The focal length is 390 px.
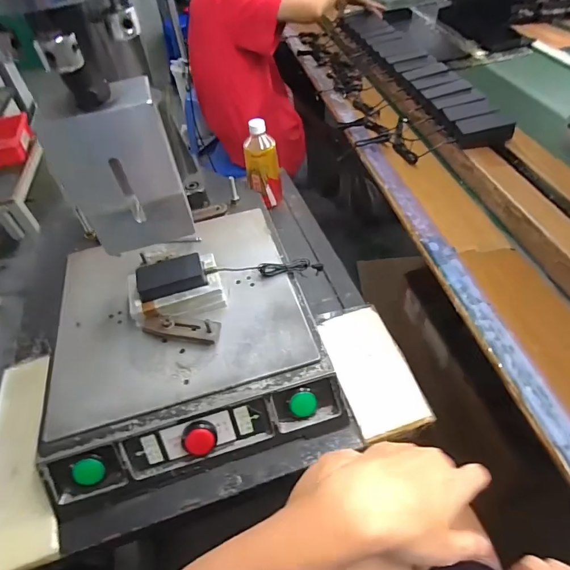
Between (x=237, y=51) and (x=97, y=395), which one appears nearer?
(x=97, y=395)

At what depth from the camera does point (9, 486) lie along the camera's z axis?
0.532 m

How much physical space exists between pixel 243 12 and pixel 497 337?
101.3cm

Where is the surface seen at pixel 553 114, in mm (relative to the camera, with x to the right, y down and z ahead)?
(523, -331, 765)

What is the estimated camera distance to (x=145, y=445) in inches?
19.65

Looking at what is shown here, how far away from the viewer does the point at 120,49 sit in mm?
576

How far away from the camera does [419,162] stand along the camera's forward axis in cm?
79.9

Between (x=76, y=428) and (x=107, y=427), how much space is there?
0.038 metres

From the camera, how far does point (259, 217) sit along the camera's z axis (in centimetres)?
72.2

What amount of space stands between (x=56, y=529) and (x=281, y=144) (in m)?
1.162

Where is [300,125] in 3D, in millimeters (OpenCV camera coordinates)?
(52, -530, 1308)

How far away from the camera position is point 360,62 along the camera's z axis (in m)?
1.113

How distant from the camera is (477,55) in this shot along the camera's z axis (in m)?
1.102

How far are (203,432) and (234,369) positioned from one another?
0.283 feet

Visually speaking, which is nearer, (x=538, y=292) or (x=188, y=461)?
(x=188, y=461)

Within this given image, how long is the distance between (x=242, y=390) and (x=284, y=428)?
8.1 cm

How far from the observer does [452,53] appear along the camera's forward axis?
3.903 ft

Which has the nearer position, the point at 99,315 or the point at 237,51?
the point at 99,315

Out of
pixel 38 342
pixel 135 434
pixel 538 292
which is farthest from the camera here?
pixel 38 342

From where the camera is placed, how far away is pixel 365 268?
161.6 centimetres

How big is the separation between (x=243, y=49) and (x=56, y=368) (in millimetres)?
961

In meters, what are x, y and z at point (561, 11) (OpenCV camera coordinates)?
(0.848, -0.837, 1.204)

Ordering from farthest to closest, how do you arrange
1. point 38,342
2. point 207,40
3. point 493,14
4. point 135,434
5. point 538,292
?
point 493,14, point 207,40, point 38,342, point 538,292, point 135,434
